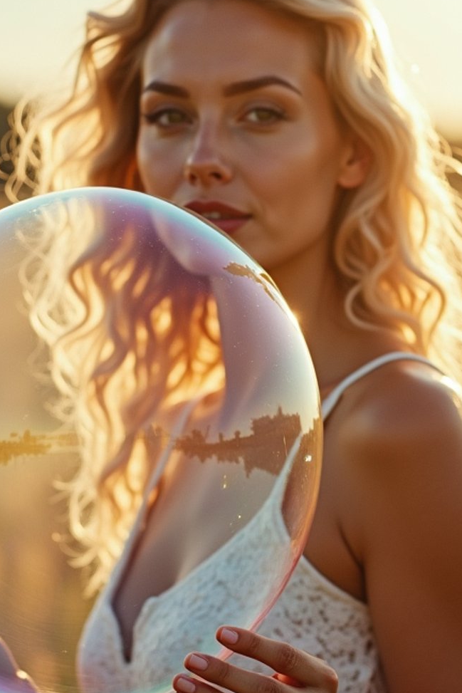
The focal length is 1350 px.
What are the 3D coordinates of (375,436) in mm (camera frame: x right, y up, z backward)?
(242, -151, -2267)

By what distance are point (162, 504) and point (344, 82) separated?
0.95 m

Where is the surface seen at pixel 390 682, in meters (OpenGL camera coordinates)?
(0.27, -0.57, -2.29)

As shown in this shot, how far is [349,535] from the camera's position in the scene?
90.3 inches

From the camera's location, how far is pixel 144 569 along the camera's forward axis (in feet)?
7.26

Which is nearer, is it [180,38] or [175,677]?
[175,677]

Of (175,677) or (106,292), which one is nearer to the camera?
(175,677)

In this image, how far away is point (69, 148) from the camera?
10.8 feet

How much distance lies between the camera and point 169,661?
6.51 ft

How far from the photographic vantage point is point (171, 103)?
8.51 feet

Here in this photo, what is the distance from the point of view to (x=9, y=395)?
76.7 inches

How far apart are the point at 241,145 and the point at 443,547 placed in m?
0.81

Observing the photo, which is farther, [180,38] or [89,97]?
[89,97]

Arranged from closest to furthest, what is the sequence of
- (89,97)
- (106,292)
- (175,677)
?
(175,677) < (106,292) < (89,97)

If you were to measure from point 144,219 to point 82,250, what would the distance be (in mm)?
153

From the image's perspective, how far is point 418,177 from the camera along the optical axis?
286 centimetres

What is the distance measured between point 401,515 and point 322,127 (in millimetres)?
829

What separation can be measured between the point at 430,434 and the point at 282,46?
0.85 m

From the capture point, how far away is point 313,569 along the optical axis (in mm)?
2357

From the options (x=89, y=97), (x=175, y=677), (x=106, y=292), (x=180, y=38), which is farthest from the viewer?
(x=89, y=97)

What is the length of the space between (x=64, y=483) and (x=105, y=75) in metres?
1.38

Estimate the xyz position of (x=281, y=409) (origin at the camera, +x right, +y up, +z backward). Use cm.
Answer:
(7, -9, -193)

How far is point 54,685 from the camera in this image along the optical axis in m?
1.98
